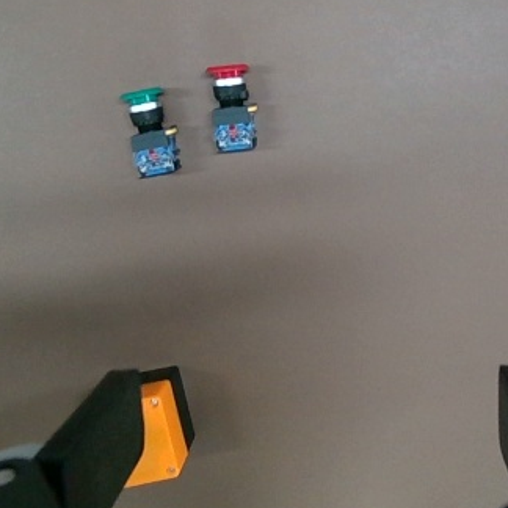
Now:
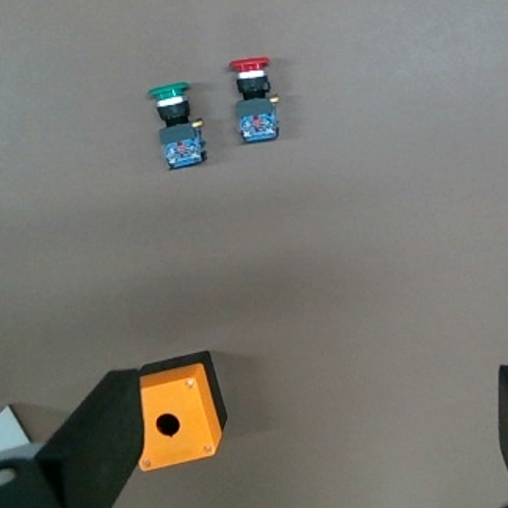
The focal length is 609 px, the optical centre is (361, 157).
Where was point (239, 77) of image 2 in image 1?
[216, 84]
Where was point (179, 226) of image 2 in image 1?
[150, 236]
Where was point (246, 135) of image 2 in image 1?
[222, 145]
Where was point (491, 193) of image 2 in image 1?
[475, 212]
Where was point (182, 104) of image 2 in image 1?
[156, 110]
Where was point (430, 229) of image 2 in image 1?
[411, 248]
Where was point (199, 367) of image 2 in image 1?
[166, 384]
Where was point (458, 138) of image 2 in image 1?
[443, 154]
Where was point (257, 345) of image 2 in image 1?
[228, 362]
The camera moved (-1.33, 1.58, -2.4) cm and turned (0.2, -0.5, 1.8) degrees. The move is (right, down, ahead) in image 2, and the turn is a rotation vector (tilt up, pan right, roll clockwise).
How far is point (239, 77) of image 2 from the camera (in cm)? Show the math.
In image 1: (216, 84)
Lens distortion: small
Corrected for the turn = (216, 84) rotated by (-0.2, 0.5, -1.8) degrees = (219, 91)
Shift in x = 219 - 239 = -20 px
Pixels from centre = 219 - 361 = -142 px
Depth = (focal length * move right - pixels from centre * move ahead) / shift = (609 * (-1.33) - (-142) * (-2.4)) / (-20) = (-809.97 - 340.8) / (-20) = -1150.77 / (-20) = 57.5 cm
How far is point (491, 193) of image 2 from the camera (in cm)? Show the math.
In image 1: (475, 212)
Lens distortion: small
Corrected for the turn = (475, 212) rotated by (-0.2, 0.5, -1.8) degrees = (482, 211)
Shift in y = 211 - 193 = 18 px
Pixels from centre = 211 - 157 = 54 px
Depth = (focal length * move down - pixels from centre * move ahead) / shift = (609 * 1.58 - 54 * (-2.4)) / 18 = (962.22 - (-129.6)) / 18 = 1091.82 / 18 = 60.7 cm
